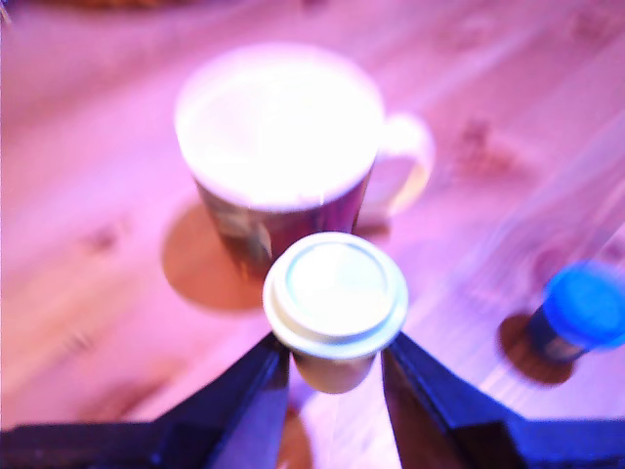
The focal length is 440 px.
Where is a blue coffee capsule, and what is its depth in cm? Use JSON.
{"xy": [580, 318], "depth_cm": 17.8}
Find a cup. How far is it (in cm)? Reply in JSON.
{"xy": [335, 293], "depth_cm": 9.6}
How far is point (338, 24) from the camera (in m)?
0.36
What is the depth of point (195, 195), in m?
0.26
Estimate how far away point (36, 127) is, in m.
0.28
